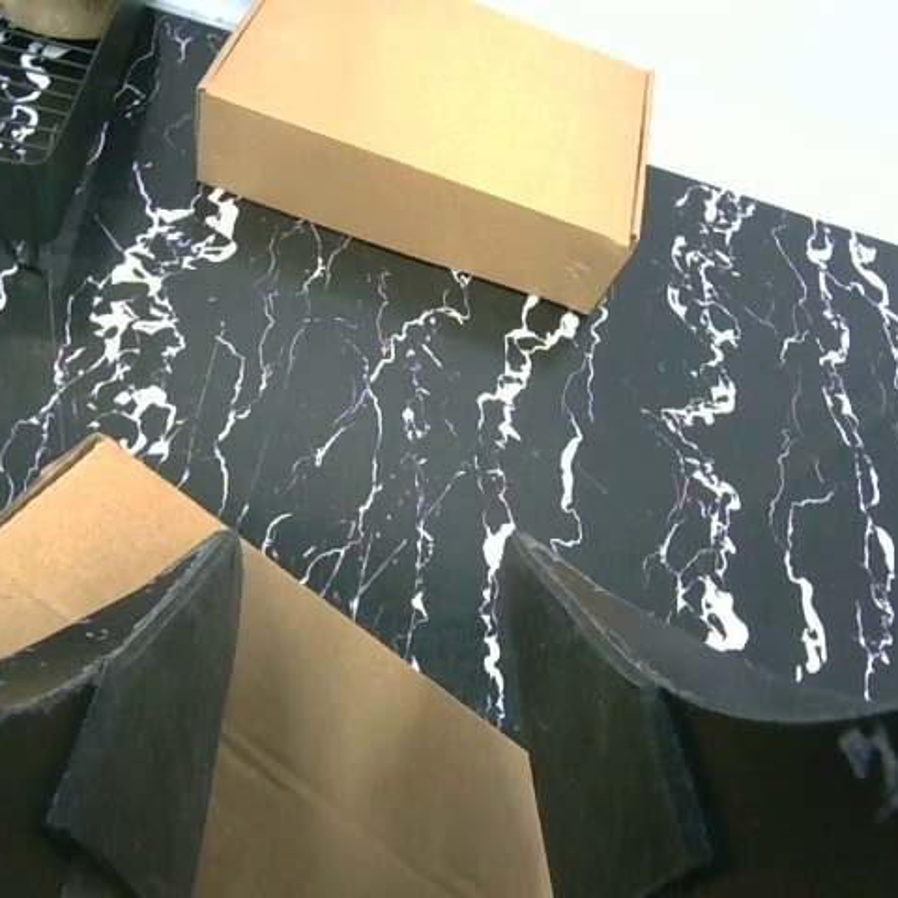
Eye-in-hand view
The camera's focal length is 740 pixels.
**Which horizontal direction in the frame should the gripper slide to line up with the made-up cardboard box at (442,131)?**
right

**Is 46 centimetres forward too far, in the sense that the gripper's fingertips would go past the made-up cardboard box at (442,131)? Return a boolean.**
True

